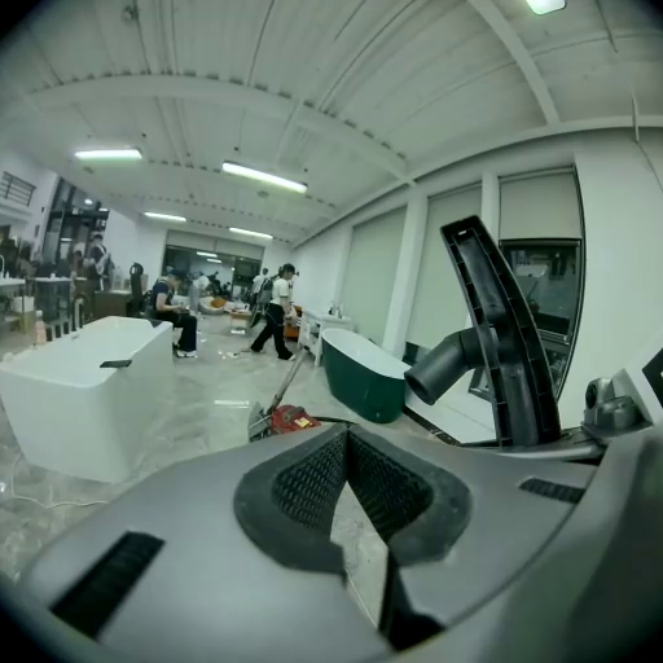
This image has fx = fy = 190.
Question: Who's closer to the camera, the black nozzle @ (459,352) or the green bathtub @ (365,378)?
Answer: black nozzle

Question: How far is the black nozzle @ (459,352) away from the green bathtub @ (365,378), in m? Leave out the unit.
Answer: 1.646

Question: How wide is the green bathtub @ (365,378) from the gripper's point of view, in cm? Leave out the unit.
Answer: 98.9

